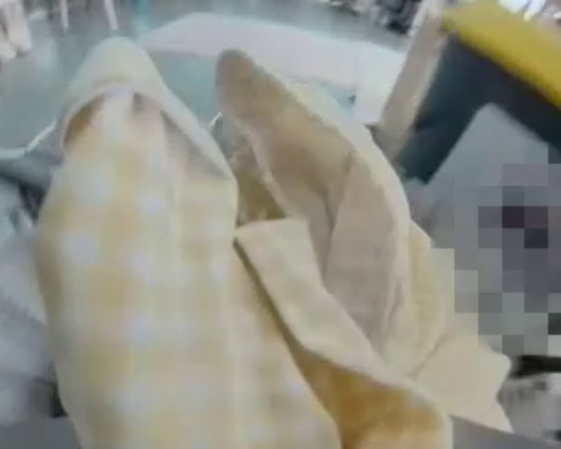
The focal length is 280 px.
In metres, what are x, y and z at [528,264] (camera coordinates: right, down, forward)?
(0.311, 0.042, 0.282)

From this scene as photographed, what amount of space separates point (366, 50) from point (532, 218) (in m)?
2.143

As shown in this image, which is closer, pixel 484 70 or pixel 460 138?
pixel 484 70

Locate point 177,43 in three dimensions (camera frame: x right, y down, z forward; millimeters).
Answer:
(-612, -1113, 1510)

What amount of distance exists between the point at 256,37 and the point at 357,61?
681 mm

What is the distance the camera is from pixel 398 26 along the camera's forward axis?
2928 millimetres

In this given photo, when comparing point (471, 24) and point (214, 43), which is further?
point (214, 43)

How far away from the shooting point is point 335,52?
67.90 inches

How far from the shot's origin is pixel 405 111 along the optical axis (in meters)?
0.741

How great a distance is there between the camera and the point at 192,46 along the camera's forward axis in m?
1.478

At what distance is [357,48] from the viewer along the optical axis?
191.2 cm

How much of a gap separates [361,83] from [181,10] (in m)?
1.943

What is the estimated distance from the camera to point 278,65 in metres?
1.400

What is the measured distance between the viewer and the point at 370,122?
110.7cm

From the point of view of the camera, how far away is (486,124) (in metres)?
0.238

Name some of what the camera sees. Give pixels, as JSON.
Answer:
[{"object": "yellow cloth", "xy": [210, 330]}]

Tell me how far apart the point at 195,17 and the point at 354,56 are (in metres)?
1.320

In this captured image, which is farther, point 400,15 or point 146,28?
point 400,15
